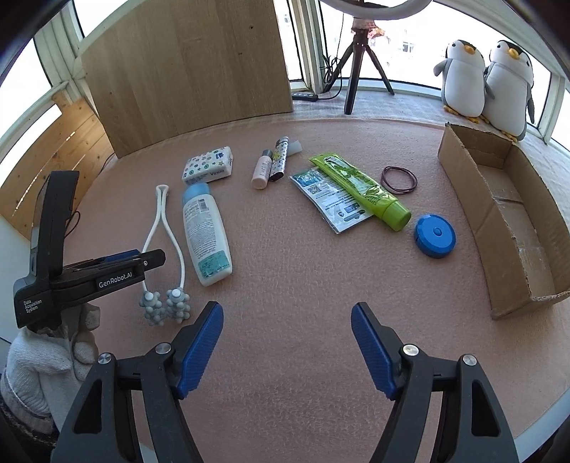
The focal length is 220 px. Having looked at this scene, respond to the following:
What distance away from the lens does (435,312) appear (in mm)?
166

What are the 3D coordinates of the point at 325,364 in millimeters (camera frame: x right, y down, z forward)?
(33, 98, 165)

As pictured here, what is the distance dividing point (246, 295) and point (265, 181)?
14.5 centimetres

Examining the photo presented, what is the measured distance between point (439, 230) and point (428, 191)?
7.3cm

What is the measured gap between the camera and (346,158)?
11.35 inches

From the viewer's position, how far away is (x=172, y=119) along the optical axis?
1.367 ft

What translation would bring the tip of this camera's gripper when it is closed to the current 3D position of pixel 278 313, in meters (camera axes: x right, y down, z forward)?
(-0.008, 0.024, 0.067)

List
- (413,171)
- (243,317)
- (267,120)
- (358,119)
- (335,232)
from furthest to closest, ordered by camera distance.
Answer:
(267,120) → (358,119) → (413,171) → (335,232) → (243,317)

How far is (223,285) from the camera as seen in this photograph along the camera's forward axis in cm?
22.1

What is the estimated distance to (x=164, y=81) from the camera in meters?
0.339

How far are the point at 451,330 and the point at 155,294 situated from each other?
282 mm

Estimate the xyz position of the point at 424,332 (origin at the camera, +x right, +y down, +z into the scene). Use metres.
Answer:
(0.125, 0.076, 0.159)

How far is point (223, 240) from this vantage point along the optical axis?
8.93 inches

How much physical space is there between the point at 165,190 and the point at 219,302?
230 mm

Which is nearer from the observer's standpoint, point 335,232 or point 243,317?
point 243,317

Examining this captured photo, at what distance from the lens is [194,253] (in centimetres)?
22.1

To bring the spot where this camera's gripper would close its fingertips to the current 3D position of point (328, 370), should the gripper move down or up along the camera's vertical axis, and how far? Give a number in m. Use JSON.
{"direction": "down", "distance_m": 0.067}

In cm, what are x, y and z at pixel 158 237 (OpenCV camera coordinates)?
(-18.2, -1.5, 27.6)

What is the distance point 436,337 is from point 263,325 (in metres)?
0.162

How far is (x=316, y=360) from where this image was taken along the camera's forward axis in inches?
6.62

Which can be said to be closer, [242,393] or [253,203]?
[242,393]

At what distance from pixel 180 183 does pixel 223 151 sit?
0.094 metres

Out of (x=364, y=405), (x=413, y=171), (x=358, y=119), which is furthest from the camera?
(x=358, y=119)

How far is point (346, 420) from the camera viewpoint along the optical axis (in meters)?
0.135

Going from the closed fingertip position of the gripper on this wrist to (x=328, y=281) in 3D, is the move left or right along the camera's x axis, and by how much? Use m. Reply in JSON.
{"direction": "right", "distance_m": 0.039}

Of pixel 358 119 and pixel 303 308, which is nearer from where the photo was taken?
pixel 303 308

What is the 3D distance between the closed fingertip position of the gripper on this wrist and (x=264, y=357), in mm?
79
